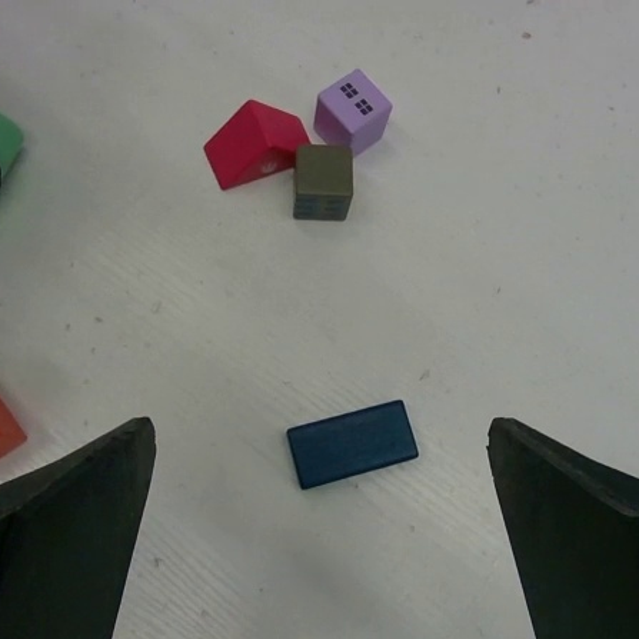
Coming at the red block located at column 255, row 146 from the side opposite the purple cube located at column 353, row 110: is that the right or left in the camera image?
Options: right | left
left
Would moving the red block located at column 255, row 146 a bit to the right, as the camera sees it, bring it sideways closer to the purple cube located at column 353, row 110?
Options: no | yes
yes
